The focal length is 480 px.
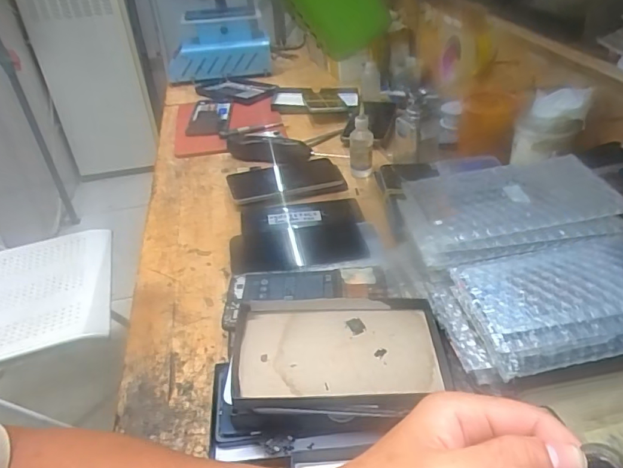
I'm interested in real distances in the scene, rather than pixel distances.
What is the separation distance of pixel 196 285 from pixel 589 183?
1.339 feet

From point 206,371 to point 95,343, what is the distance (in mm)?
1009

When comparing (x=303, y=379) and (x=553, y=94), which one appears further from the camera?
(x=553, y=94)

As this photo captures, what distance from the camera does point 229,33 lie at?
994 millimetres

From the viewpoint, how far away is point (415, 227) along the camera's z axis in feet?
1.336

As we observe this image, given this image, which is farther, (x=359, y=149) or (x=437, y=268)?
(x=359, y=149)

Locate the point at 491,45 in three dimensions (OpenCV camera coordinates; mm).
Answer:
(272, -285, 717)

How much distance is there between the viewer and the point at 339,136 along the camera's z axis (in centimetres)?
81.6

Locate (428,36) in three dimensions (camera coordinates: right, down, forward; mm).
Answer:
(248, -416, 1003)

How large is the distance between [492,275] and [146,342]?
0.329 metres

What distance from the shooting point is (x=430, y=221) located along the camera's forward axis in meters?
0.399

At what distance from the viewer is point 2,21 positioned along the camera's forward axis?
4.472ft

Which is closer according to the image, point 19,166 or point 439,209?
point 439,209

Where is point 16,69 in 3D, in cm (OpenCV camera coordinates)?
(-87.6, -48.9, 141.1)

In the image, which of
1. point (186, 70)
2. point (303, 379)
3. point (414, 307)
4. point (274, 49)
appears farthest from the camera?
point (274, 49)

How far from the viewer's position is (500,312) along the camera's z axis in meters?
0.344

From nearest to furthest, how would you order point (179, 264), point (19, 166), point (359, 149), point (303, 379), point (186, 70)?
point (303, 379) < point (179, 264) < point (359, 149) < point (186, 70) < point (19, 166)

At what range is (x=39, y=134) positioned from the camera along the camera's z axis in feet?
5.282

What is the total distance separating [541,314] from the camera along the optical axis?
0.338 m

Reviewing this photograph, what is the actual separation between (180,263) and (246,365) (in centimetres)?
22.4

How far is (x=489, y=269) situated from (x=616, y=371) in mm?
114

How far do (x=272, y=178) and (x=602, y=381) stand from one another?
1.557 feet

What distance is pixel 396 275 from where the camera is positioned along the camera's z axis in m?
0.489
